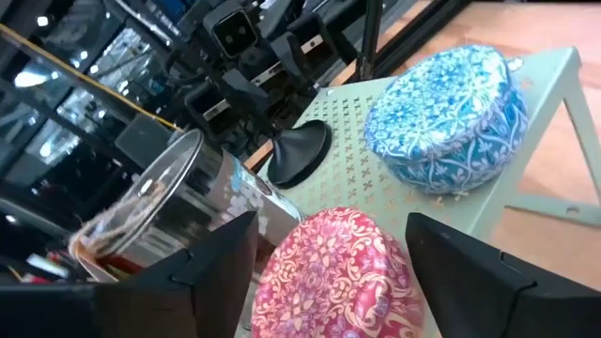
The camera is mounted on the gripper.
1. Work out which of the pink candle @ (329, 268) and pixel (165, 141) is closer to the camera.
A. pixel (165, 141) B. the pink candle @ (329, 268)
B
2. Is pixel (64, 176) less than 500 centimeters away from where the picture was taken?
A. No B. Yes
B
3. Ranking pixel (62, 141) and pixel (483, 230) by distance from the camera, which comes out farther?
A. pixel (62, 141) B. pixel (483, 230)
A
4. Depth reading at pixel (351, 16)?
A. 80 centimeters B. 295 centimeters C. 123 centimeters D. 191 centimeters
A
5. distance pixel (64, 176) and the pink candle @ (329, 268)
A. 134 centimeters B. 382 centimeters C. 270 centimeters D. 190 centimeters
B
